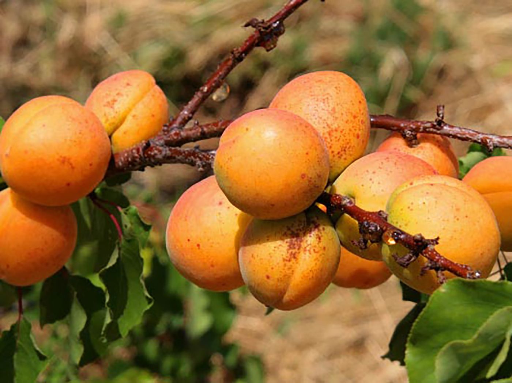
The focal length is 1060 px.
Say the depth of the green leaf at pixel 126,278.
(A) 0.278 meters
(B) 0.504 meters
B
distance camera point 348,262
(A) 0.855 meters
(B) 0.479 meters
B
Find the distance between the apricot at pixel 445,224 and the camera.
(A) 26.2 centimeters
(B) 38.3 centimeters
B
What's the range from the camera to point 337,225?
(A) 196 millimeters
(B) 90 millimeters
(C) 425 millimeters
C
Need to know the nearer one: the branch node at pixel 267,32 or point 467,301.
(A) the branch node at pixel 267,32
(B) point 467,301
B
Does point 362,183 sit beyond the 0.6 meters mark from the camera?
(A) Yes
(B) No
B
